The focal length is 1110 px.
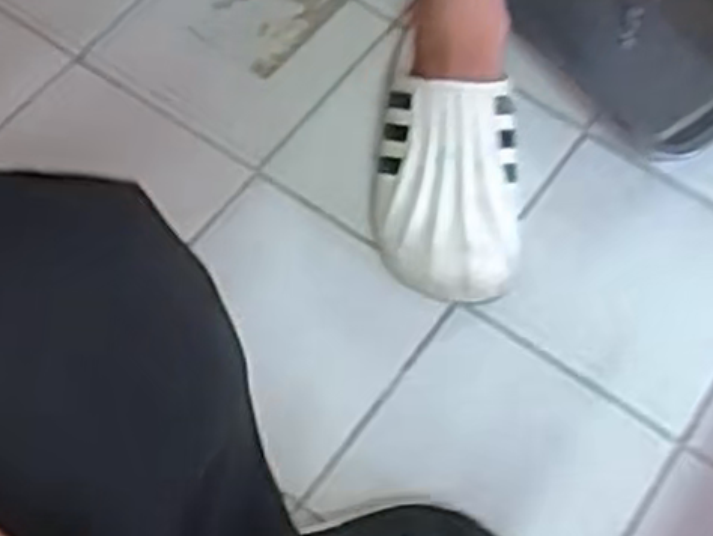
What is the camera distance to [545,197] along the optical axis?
34.69 inches

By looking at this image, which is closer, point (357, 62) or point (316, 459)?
point (316, 459)

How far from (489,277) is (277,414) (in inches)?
7.24

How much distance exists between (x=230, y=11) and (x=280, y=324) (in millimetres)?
296

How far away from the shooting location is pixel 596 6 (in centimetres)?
97.0

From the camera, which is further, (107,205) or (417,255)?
(417,255)

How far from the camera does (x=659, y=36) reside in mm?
947

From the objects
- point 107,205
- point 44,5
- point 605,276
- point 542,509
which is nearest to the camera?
point 107,205

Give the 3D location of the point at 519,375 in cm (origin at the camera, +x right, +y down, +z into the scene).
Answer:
(12.1, 8.0, 82.1)

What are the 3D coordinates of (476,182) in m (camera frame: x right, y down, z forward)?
(0.086, -0.061, 0.794)

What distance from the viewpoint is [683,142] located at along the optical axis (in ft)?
2.913

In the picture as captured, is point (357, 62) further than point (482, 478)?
Yes

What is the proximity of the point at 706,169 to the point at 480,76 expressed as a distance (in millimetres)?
213

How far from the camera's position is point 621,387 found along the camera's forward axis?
81.5 cm

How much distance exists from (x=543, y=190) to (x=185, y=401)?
0.600 meters

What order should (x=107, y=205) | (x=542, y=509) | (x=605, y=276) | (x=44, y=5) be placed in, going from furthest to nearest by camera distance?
(x=44, y=5) → (x=605, y=276) → (x=542, y=509) → (x=107, y=205)

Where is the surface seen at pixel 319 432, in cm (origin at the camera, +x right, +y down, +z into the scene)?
(-2.6, 11.8, 80.2)

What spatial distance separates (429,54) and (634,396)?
29.6 cm

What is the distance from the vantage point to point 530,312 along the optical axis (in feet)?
2.759

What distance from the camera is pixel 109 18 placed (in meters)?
0.977

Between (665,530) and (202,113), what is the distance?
489mm

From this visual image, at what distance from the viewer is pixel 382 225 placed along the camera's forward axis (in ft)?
2.738

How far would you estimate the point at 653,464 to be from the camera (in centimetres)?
78.6
